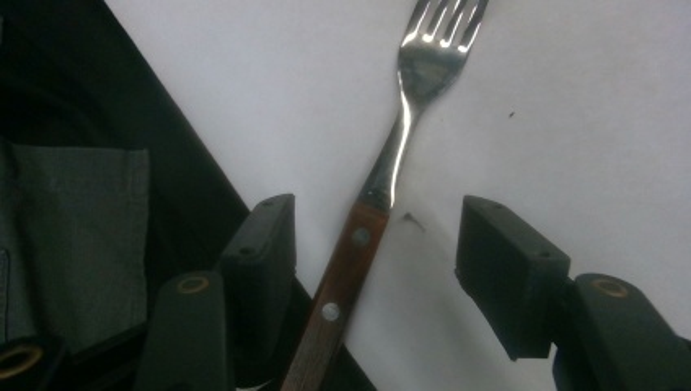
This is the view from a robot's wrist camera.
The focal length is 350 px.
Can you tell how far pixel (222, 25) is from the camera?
134 mm

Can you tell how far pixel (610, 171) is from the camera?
124 mm

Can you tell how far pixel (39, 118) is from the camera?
202 mm

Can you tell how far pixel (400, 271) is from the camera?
128 mm

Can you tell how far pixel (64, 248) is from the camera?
185 mm

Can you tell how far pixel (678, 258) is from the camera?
122 mm

